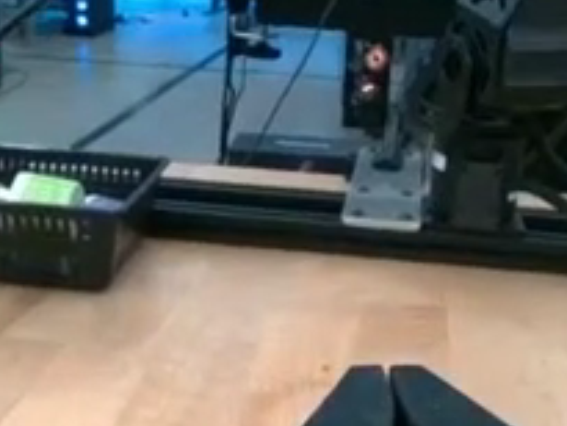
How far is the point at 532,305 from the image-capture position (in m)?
0.504

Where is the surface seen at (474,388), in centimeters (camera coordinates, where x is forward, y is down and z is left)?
(41.2, 8.2, -8.8)

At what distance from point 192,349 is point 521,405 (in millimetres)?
158

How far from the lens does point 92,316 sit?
1.532 ft

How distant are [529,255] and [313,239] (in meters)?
0.134

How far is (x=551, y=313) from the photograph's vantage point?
0.493m

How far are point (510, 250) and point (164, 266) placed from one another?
212 millimetres

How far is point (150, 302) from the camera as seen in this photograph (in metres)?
0.489

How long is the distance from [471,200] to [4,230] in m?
0.282

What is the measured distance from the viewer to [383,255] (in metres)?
0.563

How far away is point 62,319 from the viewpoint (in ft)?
1.516

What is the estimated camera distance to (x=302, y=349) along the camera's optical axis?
0.442m

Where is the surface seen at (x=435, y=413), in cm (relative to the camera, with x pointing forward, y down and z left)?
(8.9, 2.0, -1.5)

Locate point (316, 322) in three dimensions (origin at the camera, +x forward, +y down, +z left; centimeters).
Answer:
(47.3, 5.8, -1.8)

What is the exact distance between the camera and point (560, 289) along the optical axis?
52.8cm

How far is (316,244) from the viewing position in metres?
0.569
